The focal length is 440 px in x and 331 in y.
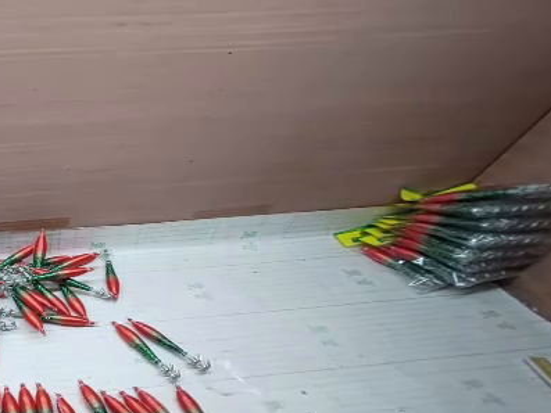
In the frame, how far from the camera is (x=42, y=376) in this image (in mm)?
338

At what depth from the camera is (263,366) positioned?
45.3 centimetres

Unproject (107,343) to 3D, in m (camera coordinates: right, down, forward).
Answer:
(-0.138, 0.166, 0.403)

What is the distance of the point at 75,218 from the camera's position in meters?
0.488

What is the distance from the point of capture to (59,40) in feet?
1.196

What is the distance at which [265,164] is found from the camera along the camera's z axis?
57.6 cm

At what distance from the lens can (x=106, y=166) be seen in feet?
1.527

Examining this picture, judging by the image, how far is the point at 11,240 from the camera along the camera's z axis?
0.472 metres

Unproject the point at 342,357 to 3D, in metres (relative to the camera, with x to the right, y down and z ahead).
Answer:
(0.078, 0.199, 0.503)

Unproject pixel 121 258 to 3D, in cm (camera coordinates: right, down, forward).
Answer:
(-16.1, 6.6, 53.6)

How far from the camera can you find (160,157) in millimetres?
493

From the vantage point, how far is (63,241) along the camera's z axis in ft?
1.659
